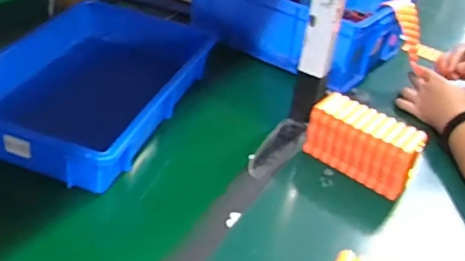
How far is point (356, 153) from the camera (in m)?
0.790
